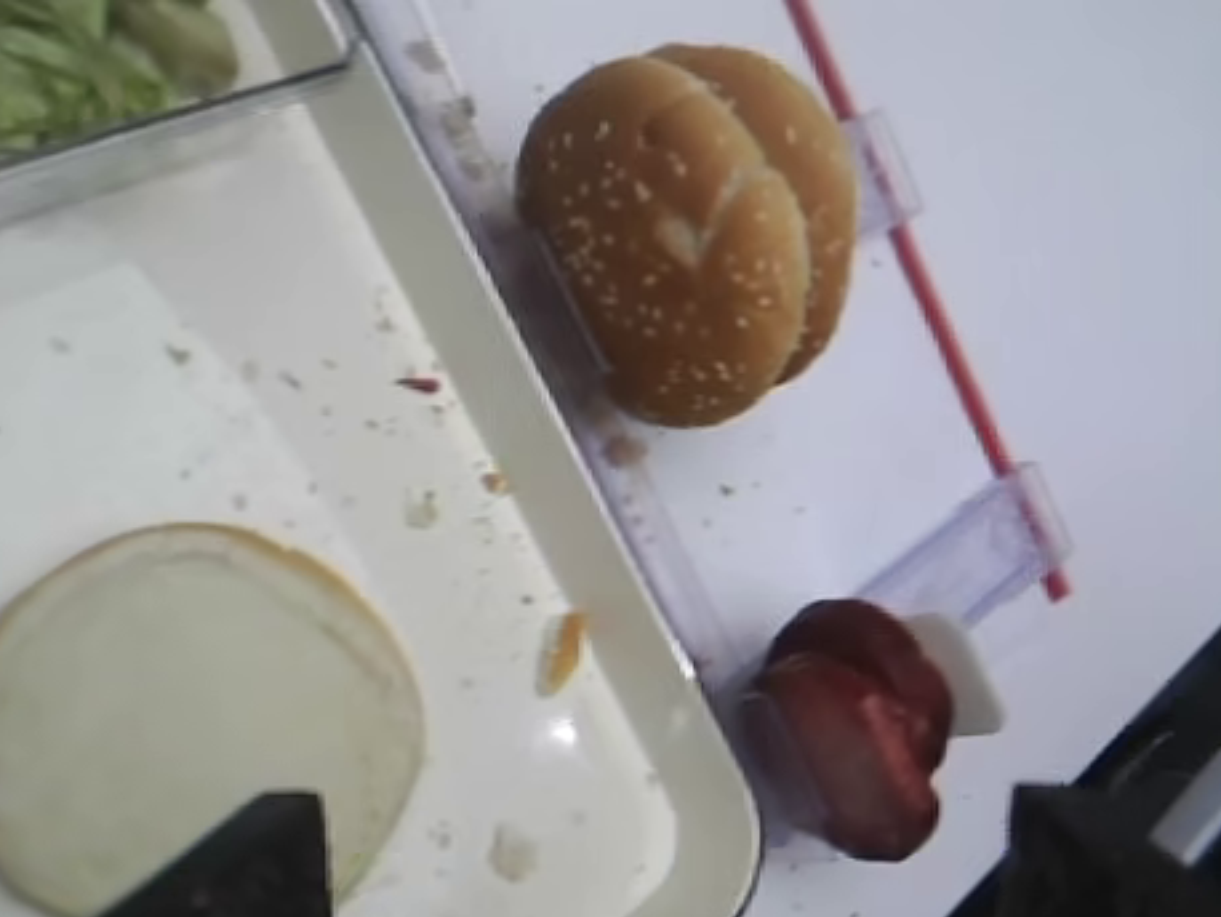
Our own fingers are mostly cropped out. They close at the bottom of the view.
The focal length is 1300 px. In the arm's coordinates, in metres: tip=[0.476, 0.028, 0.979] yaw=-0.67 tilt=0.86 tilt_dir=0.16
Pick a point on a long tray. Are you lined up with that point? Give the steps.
Long tray: pixel (702, 790)
Spot straight below the gripper: (95, 882)
Offset right in the image ≈ 0.148 m
Offset up in the image ≈ 0.022 m
Image right, in the arm's axes = (cos(yaw), sin(yaw)) = (cos(-0.67), sin(-0.67)) = (0.784, -0.621)
Image up, in the arm's axes = (-sin(yaw), cos(yaw)) = (0.621, 0.784)
Move = offset right * image right + offset up * image up = 0.148 * (0.784, -0.621) + 0.022 * (0.621, 0.784) = (0.130, -0.075) m
Goal = tip + move = (0.476, 0.028) + (0.130, -0.075) = (0.606, -0.047) m
Length of the move = sqrt(0.130^2 + (-0.075)^2) = 0.150 m
Lined up (within 0.02 m)? 0.150 >= 0.02, so no
